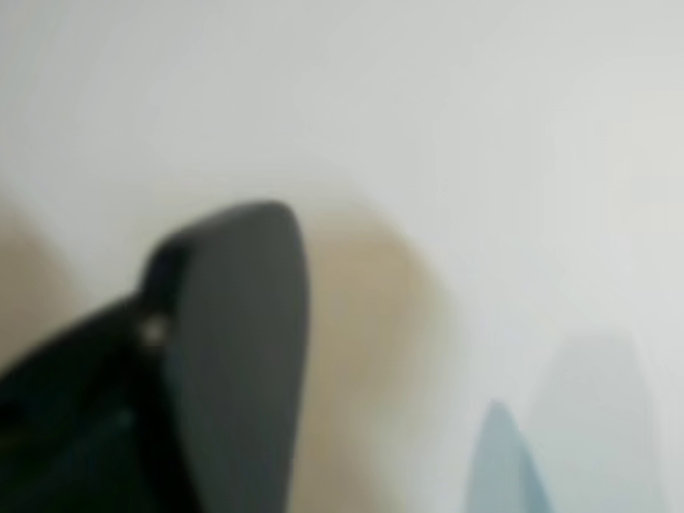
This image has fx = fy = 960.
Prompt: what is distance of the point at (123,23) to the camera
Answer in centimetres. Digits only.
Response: 23.9

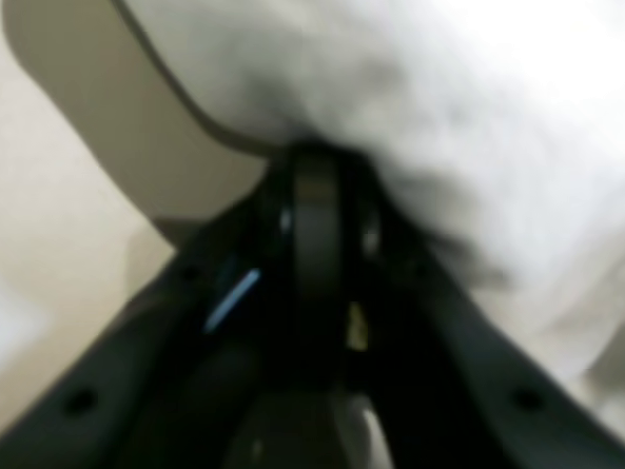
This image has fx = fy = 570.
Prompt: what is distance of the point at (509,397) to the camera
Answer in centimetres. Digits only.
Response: 6.4

